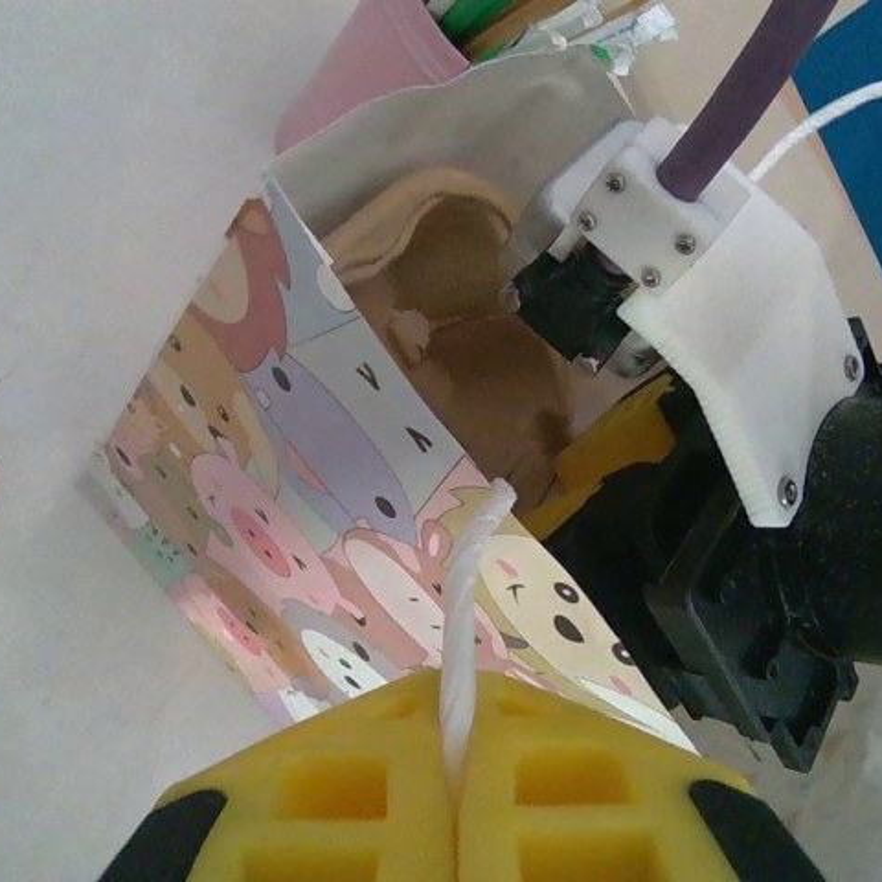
**Question:** How far forward along the gripper's pointing direction does the carrier at column 463, row 331 sit relative to the gripper's fingertips, in metres?
**Answer:** Approx. 0.161 m

**Question:** How far forward along the gripper's pointing direction does the cartoon-animal bag at column 316, row 533 sit relative to the gripper's fingertips, in metres?
**Answer:** Approx. 0.107 m

**Question:** Is the cartoon-animal bag at column 316, row 533 leftward or rightward of the gripper?
**Answer:** Left

**Question:** In which direction and by how much should the end effector translate sideways to align with the carrier at column 463, row 331, in metres?
**Answer:** Right 0.003 m

